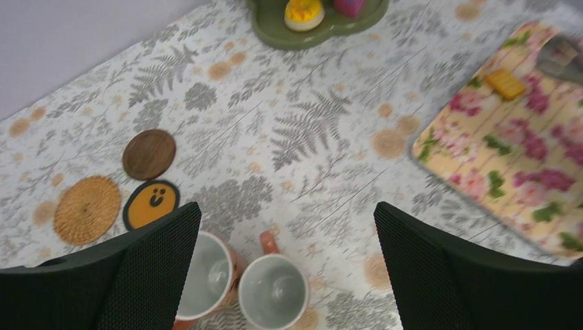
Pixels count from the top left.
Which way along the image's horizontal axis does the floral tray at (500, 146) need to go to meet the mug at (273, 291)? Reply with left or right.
Left
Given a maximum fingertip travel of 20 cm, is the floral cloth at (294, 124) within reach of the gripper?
No
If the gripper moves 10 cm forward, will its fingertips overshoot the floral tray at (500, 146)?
No
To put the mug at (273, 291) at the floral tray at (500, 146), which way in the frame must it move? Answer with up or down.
Up
